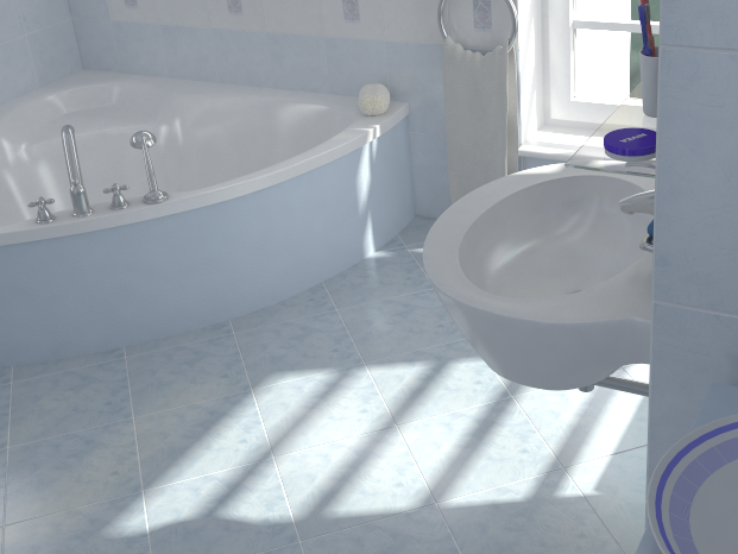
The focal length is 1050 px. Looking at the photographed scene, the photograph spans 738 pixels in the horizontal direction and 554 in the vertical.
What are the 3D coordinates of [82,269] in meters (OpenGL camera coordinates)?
(-0.85, 0.02, -3.18)

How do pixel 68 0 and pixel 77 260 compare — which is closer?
pixel 77 260

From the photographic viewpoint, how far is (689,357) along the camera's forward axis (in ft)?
4.39

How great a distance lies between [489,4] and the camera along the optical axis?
3.41 metres

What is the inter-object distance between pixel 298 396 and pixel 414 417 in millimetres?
352

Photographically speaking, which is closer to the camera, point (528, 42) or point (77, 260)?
point (77, 260)

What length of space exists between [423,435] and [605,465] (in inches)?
18.9

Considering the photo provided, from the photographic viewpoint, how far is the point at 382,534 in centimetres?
246

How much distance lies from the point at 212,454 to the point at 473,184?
1.42 meters

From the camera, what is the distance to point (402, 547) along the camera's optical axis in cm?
242

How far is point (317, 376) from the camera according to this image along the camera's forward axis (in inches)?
121

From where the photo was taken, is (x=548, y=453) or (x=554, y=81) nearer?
(x=548, y=453)

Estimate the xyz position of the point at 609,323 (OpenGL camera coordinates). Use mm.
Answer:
(366, -72, -1591)

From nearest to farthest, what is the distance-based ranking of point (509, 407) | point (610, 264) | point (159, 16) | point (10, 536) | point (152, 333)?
point (610, 264)
point (10, 536)
point (509, 407)
point (152, 333)
point (159, 16)

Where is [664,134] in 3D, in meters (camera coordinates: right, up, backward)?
(0.35, 0.17, -1.21)

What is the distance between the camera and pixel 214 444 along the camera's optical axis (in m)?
2.83

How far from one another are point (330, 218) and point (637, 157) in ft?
6.96

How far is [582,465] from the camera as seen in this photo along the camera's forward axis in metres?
2.60

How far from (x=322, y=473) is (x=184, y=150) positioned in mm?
1747

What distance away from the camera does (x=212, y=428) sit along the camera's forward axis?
2.90m

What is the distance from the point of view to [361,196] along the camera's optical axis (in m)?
3.59

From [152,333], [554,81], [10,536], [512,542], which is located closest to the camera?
[512,542]

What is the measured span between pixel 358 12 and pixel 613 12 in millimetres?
884
